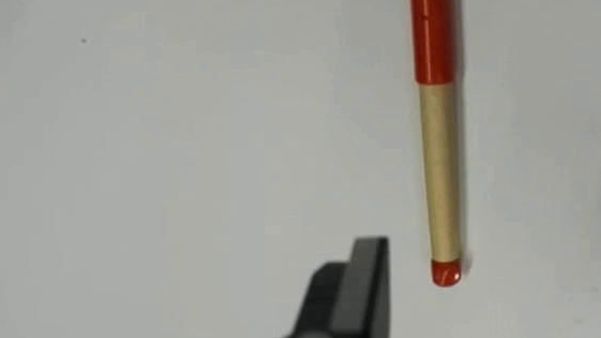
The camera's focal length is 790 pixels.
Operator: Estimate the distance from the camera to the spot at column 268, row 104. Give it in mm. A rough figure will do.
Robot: It's 348 mm away.
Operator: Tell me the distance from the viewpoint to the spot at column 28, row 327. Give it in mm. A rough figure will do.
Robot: The camera is 473 mm from the spot at column 28, row 327.
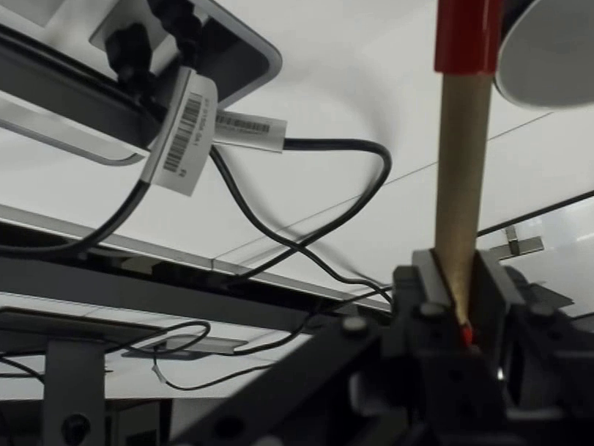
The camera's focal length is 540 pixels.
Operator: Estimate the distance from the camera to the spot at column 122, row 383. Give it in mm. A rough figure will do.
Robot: It's 1227 mm away.
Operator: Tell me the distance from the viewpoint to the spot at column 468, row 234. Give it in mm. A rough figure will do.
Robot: The camera is 152 mm from the spot at column 468, row 234.
